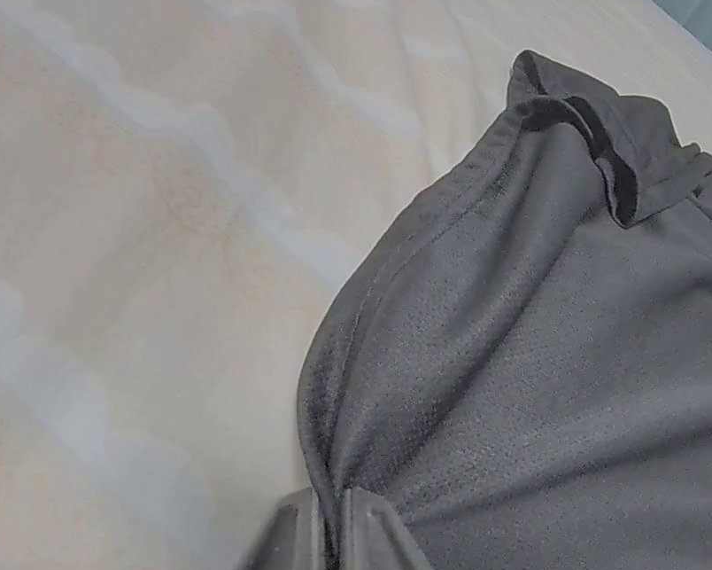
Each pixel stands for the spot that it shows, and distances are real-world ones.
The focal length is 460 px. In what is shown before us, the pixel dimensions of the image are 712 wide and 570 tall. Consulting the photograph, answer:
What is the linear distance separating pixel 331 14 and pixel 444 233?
138mm

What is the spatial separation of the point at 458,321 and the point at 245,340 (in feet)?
0.19

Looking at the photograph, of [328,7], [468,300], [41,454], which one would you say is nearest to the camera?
[41,454]

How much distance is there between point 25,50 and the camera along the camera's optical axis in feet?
0.41

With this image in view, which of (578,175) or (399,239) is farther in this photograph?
(578,175)

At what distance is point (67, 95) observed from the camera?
12.2cm

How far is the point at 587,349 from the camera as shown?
0.466ft

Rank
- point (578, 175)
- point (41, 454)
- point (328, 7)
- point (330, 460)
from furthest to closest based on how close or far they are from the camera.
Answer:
point (328, 7) → point (578, 175) → point (330, 460) → point (41, 454)

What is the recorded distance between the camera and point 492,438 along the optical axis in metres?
0.12

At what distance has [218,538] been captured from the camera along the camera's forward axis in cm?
8.3

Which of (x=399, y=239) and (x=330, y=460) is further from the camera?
(x=399, y=239)

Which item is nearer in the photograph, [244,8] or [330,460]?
[330,460]

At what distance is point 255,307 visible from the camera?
112 mm

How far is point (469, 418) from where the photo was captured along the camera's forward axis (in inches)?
4.58

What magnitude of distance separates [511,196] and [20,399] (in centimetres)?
16.3

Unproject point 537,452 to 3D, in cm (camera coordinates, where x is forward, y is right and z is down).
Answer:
(11.6, 4.9, 4.5)

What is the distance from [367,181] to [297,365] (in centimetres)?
7.2

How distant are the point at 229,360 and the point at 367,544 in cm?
5.1

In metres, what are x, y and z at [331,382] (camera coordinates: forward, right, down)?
(0.109, -0.006, 0.023)

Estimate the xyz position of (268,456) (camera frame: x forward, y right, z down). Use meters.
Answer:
(0.095, -0.018, 0.037)

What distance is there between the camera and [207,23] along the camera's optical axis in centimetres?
16.5

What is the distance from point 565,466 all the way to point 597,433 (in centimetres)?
1.7

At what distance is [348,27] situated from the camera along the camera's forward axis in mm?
204
